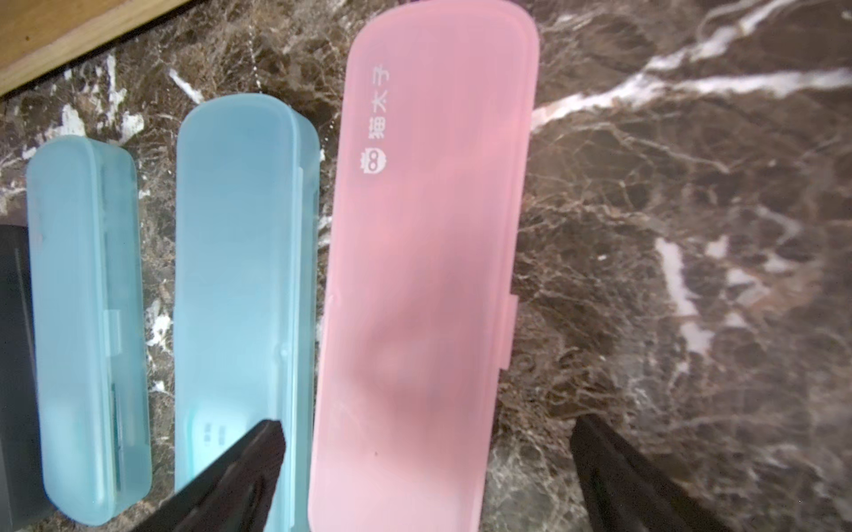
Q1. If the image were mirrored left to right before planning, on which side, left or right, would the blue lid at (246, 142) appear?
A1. Right

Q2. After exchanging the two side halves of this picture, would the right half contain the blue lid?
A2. Yes

